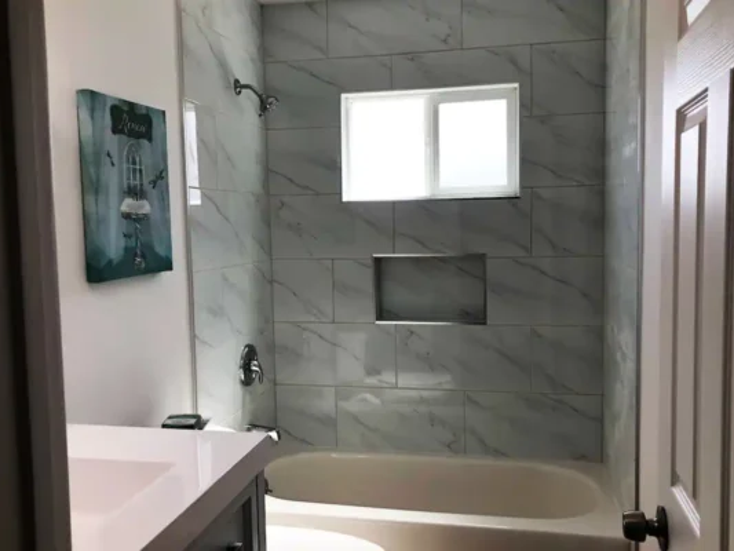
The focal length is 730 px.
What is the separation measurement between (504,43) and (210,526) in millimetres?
2475

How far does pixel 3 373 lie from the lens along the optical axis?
20.1 inches

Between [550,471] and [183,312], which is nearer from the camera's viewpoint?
[183,312]

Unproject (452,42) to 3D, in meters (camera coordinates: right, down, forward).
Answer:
(0.37, -1.00, 3.14)

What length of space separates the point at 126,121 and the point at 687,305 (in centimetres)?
167

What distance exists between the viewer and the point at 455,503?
3240mm

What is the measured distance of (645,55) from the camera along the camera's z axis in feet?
7.27

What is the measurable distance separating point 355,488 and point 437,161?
154 centimetres

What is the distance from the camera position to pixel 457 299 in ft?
10.8

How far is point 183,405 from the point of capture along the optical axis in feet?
8.51

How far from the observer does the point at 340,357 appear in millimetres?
3410

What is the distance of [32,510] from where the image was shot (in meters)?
0.54

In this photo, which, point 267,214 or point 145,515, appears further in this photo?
point 267,214

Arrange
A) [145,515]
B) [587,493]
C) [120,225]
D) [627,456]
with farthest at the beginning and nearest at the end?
1. [587,493]
2. [627,456]
3. [120,225]
4. [145,515]

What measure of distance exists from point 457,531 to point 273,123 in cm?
194

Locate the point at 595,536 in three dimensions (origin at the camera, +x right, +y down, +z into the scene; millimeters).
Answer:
(769, 878, 2461)

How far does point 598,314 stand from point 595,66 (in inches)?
40.6

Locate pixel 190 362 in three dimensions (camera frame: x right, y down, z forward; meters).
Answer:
(-0.64, 0.32, 2.63)

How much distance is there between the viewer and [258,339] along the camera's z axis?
10.8 feet

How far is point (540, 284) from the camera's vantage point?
3.14 metres

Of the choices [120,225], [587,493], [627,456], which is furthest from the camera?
[587,493]

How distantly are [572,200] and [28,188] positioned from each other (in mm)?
2801
